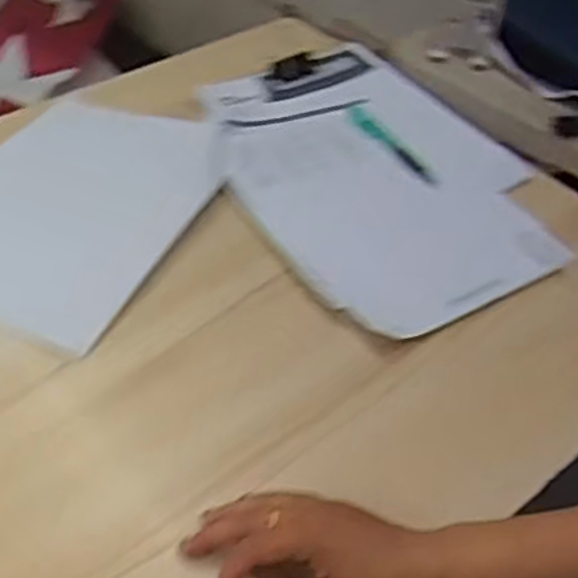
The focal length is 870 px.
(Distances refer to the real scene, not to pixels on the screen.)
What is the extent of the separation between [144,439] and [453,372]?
0.237 meters

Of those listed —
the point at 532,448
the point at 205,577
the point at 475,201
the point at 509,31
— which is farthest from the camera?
the point at 509,31

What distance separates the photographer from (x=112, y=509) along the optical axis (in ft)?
1.858

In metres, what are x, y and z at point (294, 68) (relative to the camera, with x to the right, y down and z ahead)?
(0.006, -0.239, 0.934)

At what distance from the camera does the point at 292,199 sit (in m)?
0.784

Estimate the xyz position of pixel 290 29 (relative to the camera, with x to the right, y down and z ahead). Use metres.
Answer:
(0.002, -0.291, 0.969)

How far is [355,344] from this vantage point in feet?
2.209

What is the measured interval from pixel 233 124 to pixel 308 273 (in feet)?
0.630

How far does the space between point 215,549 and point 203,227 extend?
300 mm

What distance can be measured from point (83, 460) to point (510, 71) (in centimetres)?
58.7

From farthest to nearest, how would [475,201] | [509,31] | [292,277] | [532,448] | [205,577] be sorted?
[509,31] > [475,201] > [292,277] > [532,448] > [205,577]

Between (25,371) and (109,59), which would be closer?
(25,371)

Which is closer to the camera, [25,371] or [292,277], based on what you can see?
[25,371]

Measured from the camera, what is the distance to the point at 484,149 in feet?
2.747

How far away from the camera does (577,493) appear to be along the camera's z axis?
60.1 centimetres

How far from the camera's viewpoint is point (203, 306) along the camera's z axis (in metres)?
0.690

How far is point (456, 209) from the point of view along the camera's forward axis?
31.32 inches

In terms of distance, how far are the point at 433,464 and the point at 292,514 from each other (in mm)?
131

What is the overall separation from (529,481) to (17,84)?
1.919 metres

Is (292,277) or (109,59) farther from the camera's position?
(109,59)

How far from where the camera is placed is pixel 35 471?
582 millimetres

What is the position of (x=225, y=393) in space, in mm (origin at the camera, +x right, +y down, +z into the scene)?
(-47, 77, 637)

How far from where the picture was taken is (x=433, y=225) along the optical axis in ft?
2.581
